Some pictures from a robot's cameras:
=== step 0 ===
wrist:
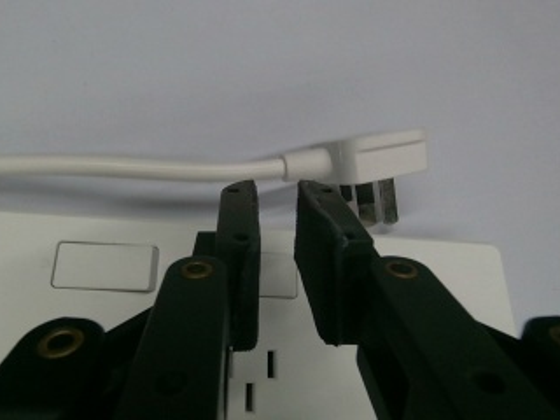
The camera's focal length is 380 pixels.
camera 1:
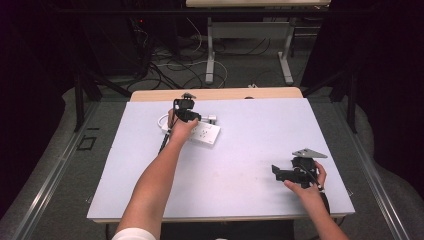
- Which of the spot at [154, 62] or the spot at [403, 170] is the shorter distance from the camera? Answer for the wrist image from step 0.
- the spot at [403, 170]
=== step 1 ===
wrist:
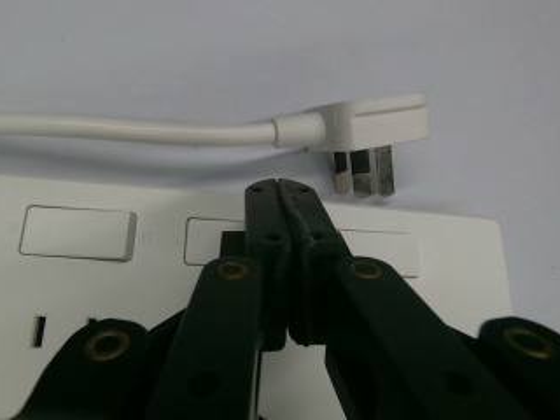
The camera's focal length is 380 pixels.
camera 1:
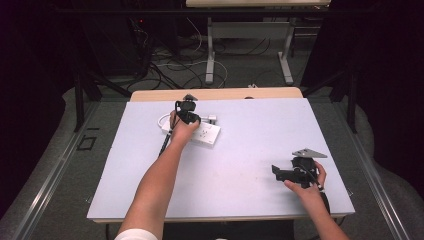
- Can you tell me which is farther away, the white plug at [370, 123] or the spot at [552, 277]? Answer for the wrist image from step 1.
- the spot at [552, 277]
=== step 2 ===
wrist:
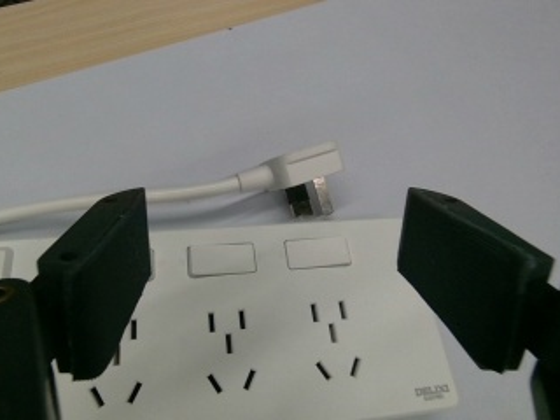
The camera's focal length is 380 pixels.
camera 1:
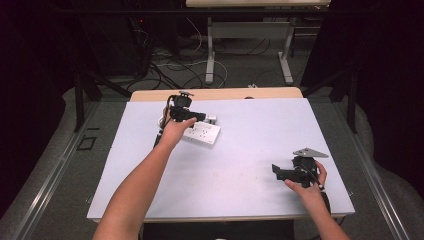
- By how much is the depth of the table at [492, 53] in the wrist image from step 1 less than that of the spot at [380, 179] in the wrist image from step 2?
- 0.034 metres
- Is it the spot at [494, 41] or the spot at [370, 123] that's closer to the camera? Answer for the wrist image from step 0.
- the spot at [370, 123]
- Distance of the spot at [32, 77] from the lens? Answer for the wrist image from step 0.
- 0.149 metres
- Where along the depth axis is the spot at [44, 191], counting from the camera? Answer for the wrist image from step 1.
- 0.101 metres
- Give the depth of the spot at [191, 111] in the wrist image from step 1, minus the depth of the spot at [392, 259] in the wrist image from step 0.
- 0.068 metres
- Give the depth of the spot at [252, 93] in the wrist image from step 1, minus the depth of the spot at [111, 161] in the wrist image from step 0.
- 0.030 metres
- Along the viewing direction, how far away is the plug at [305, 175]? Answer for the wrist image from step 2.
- 0.184 metres
